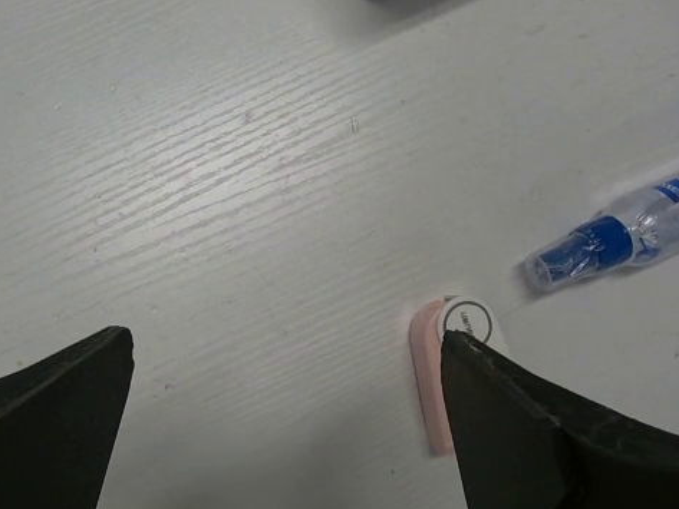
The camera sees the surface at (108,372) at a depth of 129 mm.
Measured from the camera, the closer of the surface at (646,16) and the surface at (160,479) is the surface at (160,479).
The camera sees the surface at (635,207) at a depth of 258 mm.
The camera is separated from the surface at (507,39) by 279 mm.
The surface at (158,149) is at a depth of 245 mm.
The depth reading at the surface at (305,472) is 245 mm.
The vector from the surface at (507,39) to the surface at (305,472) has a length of 224 mm.
